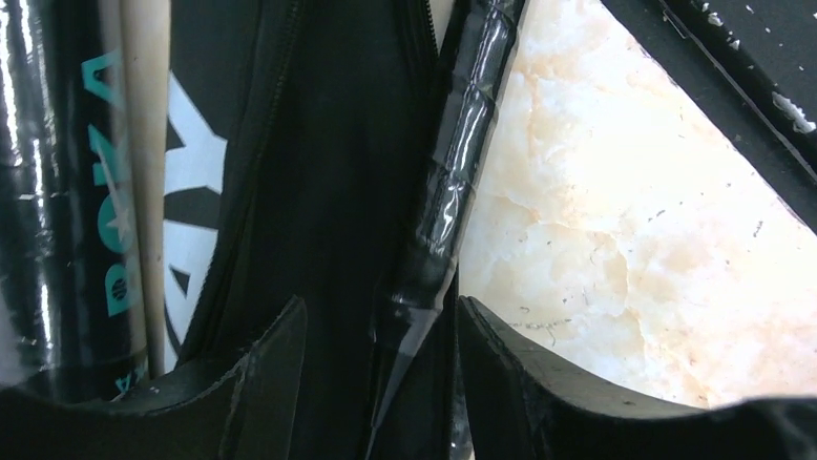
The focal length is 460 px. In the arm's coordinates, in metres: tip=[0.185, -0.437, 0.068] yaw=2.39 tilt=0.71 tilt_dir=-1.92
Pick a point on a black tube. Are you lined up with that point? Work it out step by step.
Black tube: at (25, 81)
Spot straight below the gripper: (386, 305)
Offset right in the image ~ -0.140 m
Offset up in the image ~ 0.077 m
Image right, in the arm's axes = (cos(yaw), sin(yaw)) = (cos(2.39), sin(2.39)) = (-0.731, 0.683)
Image up, in the arm's axes = (-sin(yaw), cos(yaw)) = (-0.683, -0.731)
Move = offset right * image right + offset up * image up = -0.140 * (-0.731, 0.683) + 0.077 * (-0.683, -0.731) = (0.050, -0.152) m
Target = tip + move = (0.185, -0.437) + (0.050, -0.152) = (0.235, -0.589) m
Length of the move = sqrt(0.050**2 + (-0.152)**2) = 0.160 m
Lined up (within 0.02 m)? 0.160 >= 0.02, so no
